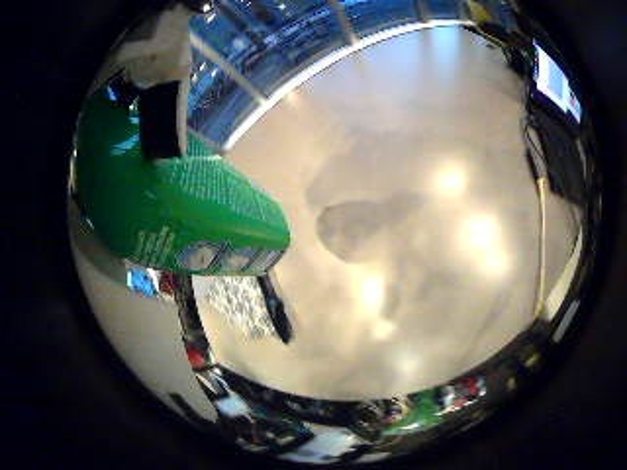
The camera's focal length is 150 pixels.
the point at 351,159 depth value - 12 inches
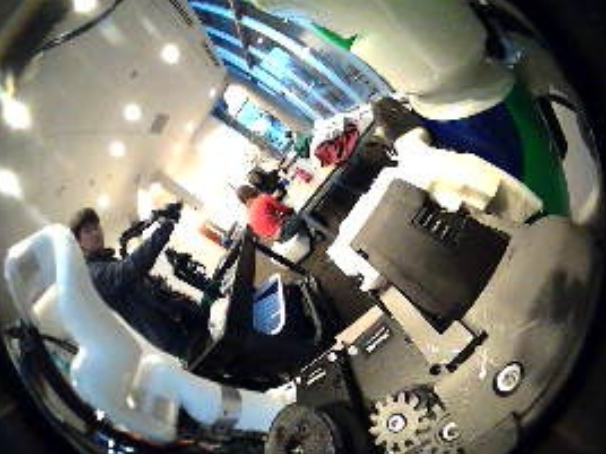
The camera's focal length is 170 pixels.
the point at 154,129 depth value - 127 inches
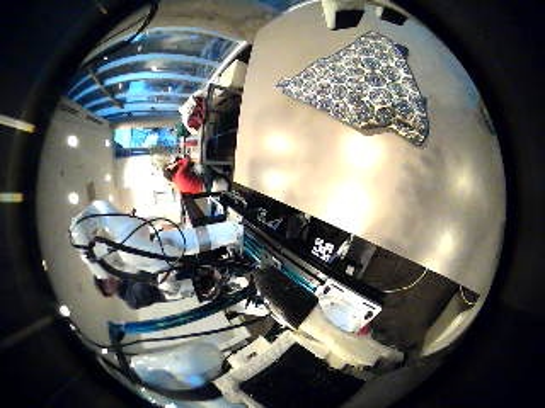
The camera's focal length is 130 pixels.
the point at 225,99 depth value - 82 inches
